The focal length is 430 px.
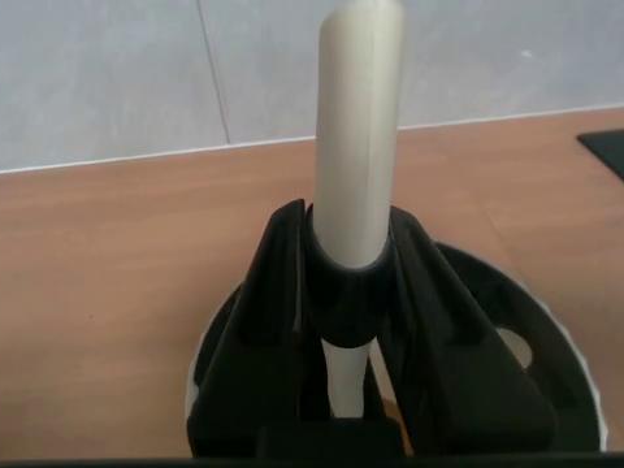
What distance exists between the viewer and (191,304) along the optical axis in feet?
1.390

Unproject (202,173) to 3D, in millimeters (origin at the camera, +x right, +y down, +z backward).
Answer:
(-154, -85, -598)

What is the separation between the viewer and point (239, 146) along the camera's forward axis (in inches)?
26.03

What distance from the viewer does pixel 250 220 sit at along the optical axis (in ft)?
1.705

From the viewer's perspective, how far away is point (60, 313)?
41.5 centimetres

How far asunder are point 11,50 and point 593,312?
0.756m

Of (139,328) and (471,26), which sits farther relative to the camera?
(471,26)

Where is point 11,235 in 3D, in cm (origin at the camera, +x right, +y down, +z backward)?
(-36.0, 0.2, -50.1)

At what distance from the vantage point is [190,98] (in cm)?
62.0

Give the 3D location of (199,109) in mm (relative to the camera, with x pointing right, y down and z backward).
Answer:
(-168, -186, -635)

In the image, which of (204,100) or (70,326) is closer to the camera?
(70,326)

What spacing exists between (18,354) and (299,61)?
1.600 ft

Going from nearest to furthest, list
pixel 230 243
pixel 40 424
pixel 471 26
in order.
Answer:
pixel 40 424 → pixel 230 243 → pixel 471 26

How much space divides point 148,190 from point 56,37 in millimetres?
226

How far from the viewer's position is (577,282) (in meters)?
0.449

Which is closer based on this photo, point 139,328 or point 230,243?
point 139,328

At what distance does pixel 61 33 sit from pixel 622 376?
729 mm

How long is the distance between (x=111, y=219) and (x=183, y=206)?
8.9cm

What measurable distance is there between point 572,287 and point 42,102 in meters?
0.721

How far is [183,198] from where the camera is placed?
55.4cm

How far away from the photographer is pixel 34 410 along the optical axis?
34.2 cm

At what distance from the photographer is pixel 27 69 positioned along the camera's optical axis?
0.563m

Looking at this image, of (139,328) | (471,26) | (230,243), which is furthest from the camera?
(471,26)
